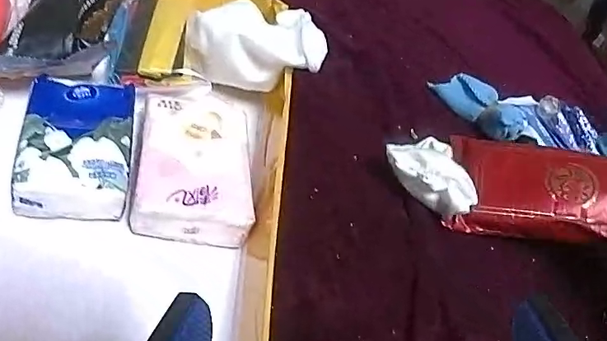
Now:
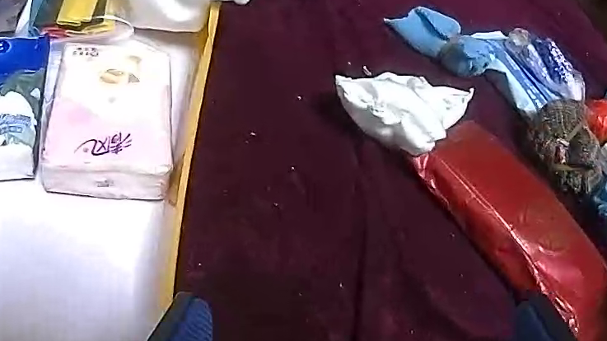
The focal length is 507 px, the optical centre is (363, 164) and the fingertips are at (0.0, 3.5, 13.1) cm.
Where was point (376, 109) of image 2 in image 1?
[425, 176]
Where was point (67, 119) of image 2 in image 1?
[158, 169]
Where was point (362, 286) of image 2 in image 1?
[413, 333]
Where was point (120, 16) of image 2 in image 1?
[198, 72]
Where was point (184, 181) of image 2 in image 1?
[272, 239]
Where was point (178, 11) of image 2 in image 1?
[254, 72]
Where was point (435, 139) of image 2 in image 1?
[474, 203]
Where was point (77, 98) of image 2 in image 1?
[165, 149]
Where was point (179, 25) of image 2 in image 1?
[252, 85]
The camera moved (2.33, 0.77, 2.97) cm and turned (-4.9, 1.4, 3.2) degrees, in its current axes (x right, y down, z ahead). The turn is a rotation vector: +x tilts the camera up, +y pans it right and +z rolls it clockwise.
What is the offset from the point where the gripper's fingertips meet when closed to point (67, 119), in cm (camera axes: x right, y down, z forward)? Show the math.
Match in image 1: (158, 169)
Lens distortion: too large to triangulate
Estimated depth ≈ 18.0 cm
Right of the camera ≈ -12.0 cm
Down from the camera ≈ -1.8 cm
From the fingertips = (right, down, depth) − fingertips = (-12.0, -1.8, 18.0) − (0.0, 3.5, 13.1) = (-12.0, -5.3, 4.9) cm
If I closed now, would that point be between the fingertips? no
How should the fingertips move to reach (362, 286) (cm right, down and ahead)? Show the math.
Match in image 1: (413, 333)
Lens distortion: small
Corrected for the turn = (413, 333) rotated by (4.9, -1.4, -3.2) degrees = (407, 283)
Parallax in x = 407 − 362 = 45 px
Pixels from centre = 407 − 363 = 44 px
Depth = (focal length × move right − pixels from centre × move ahead) ÷ parallax = (507 × 2.33 − 44 × 2.97) ÷ 45 = (1181.31 − 130.68) ÷ 45 = 1050.63 ÷ 45 = 23.3 cm
Right of the camera = (x − centre x) × depth ÷ focal length = (362 − 363) × 23.3 ÷ 507 = 0.0 cm
Down from the camera = (y − centre y) × depth ÷ focal length = (286 − 164) × 23.3 ÷ 507 = 5.6 cm
From the fingertips = (right, down, depth) − fingertips = (0.0, 5.6, 23.3) − (0.0, 3.5, 13.1) = (0.0, 2.1, 10.2) cm
If I closed now, would that point be between the fingertips? no
